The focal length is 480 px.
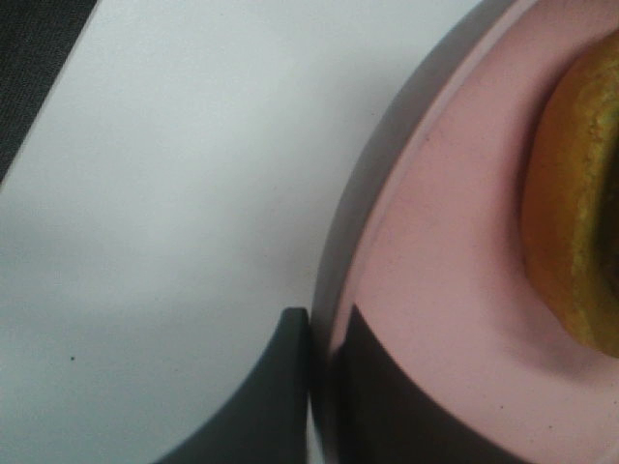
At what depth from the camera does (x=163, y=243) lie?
0.187 metres

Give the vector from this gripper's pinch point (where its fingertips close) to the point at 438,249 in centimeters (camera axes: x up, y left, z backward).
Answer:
(2.3, -3.2, 0.0)

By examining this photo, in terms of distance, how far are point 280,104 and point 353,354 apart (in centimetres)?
12.9

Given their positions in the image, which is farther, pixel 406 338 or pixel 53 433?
pixel 53 433

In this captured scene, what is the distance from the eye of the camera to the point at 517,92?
0.386 ft

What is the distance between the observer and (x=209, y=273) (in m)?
0.198

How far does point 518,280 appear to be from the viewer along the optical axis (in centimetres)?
13.2

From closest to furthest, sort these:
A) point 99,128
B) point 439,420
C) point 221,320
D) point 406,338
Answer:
point 439,420 < point 406,338 < point 99,128 < point 221,320

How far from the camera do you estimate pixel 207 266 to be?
19.7 centimetres

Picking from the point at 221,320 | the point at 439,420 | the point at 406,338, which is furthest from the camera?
the point at 221,320

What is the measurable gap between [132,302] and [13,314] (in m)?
0.038

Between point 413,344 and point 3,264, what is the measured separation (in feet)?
0.446

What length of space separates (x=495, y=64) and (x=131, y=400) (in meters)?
0.176

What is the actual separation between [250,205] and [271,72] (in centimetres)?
5.4

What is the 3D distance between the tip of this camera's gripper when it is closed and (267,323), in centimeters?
9.8

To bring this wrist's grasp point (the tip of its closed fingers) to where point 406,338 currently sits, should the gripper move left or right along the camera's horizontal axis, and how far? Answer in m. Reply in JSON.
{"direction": "right", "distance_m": 0.024}

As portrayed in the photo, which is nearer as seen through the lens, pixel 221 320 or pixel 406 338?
pixel 406 338

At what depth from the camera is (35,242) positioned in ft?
0.547

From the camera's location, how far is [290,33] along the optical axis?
19.5 cm

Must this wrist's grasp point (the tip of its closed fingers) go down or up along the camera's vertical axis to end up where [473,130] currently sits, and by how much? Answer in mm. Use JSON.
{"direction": "up", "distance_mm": 51}

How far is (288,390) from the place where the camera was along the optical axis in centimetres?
7.9

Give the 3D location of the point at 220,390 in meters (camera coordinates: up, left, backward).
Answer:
(-0.076, 0.039, -0.210)

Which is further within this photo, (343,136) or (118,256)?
(343,136)

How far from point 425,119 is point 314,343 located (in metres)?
0.051

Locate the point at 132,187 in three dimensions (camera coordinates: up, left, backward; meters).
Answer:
(0.010, 0.065, -0.178)

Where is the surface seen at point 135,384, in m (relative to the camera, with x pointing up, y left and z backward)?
(-0.067, 0.069, -0.192)

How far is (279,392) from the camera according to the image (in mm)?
77
